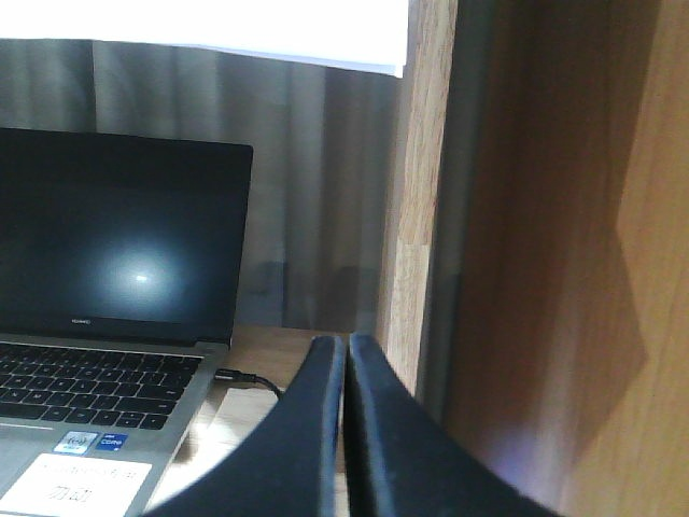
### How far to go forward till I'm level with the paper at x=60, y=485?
16.7 cm

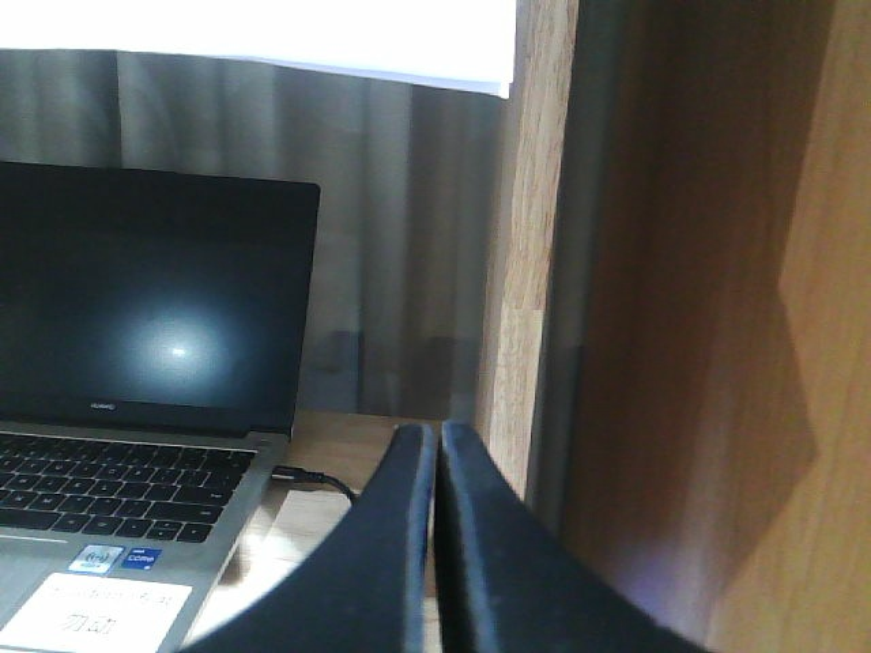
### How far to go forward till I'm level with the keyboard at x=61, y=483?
28.2 cm

